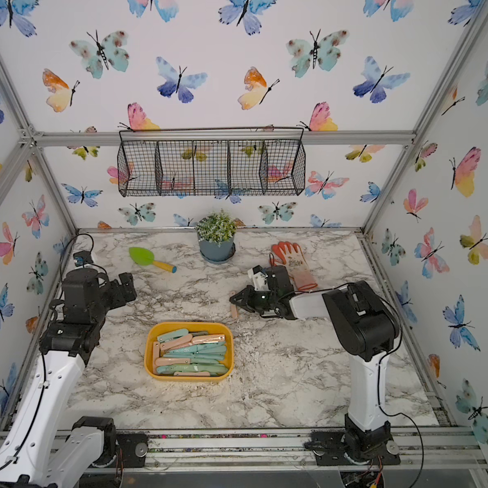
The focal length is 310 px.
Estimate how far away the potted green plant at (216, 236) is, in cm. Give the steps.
Physical size ≈ 12.3 cm
Edge pixels: (198, 239), (235, 234)
Apparent size = √((235 - 198)² + (239 - 234)²) = 37 px
Distance = focal length · physical size / apparent size = 310 · 12.3 / 37 = 103.1 cm
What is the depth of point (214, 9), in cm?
73.4
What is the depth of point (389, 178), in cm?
107.3
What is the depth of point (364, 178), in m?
1.099
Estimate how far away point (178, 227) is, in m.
1.274
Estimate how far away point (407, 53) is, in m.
0.776
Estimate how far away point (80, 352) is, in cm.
50.9
